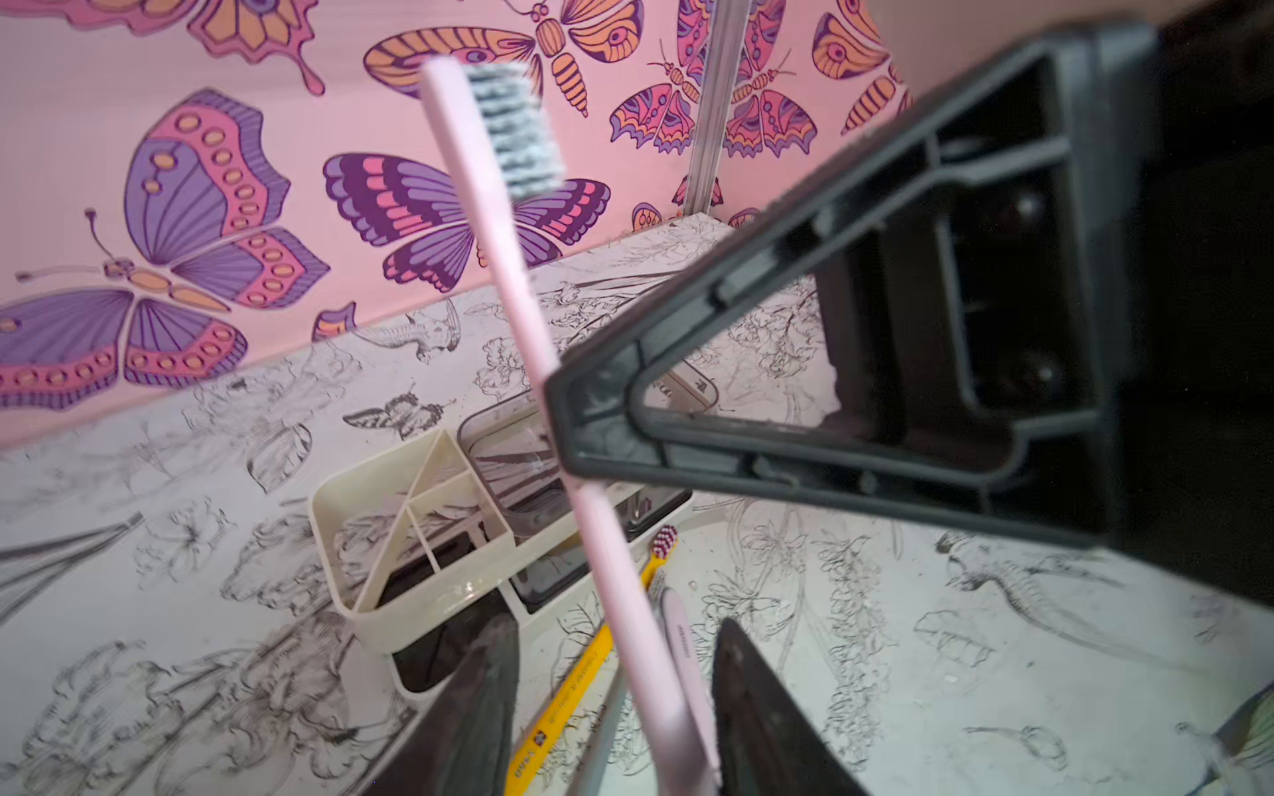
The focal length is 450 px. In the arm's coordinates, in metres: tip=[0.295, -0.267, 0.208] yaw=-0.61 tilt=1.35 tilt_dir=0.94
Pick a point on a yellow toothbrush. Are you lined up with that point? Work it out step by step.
Yellow toothbrush: pixel (546, 731)
Spot straight below the gripper: (616, 641)
Gap right in the image: about -0.025 m
Gap up in the image: about 0.034 m, after correcting for the viewing angle (in raw pixels, the point is below the landing spot)
Image right, in the arm's axes = (cos(yaw), sin(yaw)) = (cos(-0.61), sin(-0.61)) = (0.820, -0.573)
Image up, in the arm's axes = (-sin(yaw), cos(yaw)) = (0.573, 0.820)
Move = gap right * image right + gap up * image up = -0.025 * (0.820, -0.573) + 0.034 * (0.573, 0.820) = (-0.001, 0.042) m
New position = tip + move = (0.295, -0.267) + (-0.001, 0.042) = (0.294, -0.225) m
Distance to move = sqrt((-0.001)^2 + 0.042^2) = 0.042 m
Lined up (within 0.02 m)? 0.042 >= 0.02, so no
